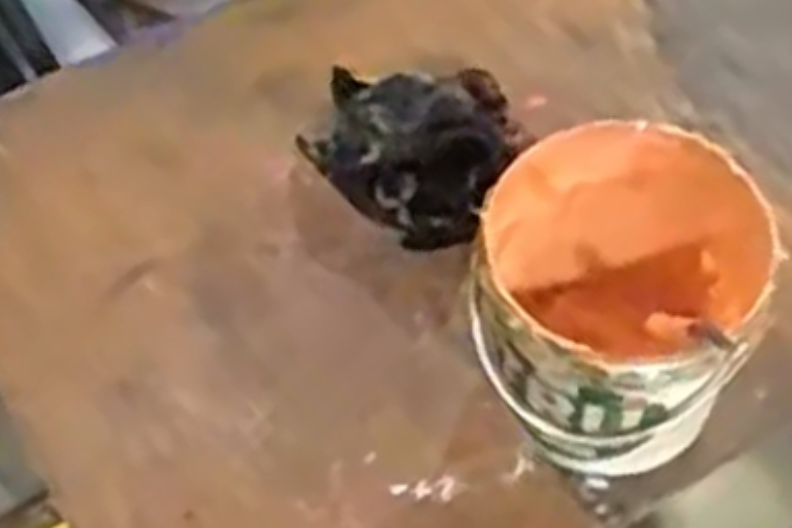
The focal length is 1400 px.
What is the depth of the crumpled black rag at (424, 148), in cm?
74.1
